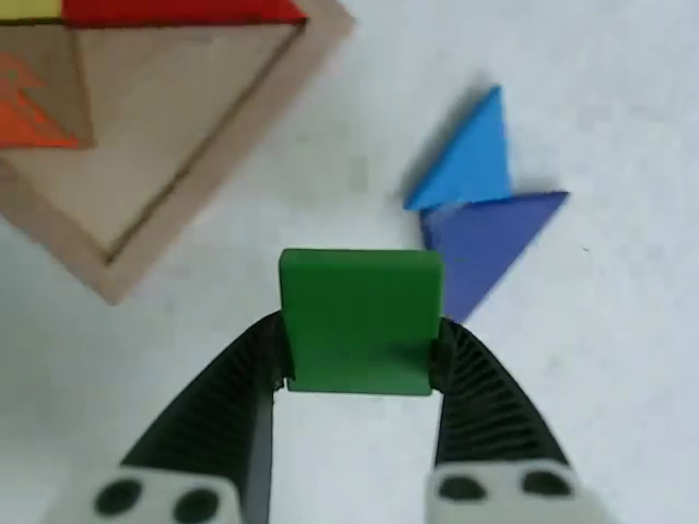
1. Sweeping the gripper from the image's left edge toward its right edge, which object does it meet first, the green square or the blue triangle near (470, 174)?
the green square
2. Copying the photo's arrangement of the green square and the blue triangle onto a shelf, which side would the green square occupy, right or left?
left
